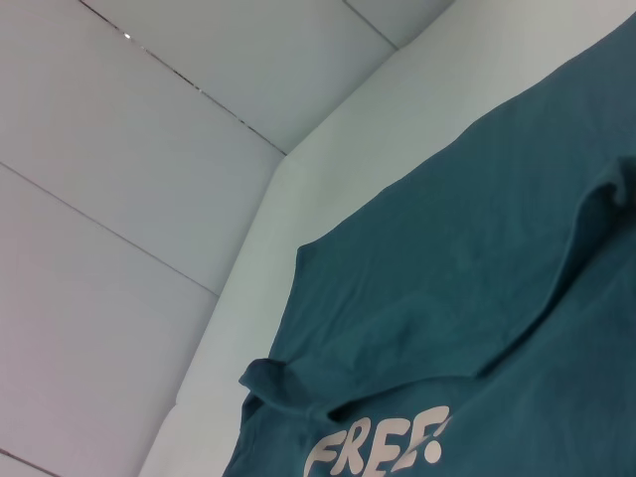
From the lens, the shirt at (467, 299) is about 466 millimeters away.
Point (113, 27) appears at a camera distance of 1184 millimeters.
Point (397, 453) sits 408 millimeters from the camera.
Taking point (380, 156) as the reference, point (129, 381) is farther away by 126 millimeters.
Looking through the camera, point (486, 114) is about 631 millimeters away.
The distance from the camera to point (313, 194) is 995 millimeters.
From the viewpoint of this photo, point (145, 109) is 1177 millimeters away.
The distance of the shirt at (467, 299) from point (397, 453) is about 129 millimeters.
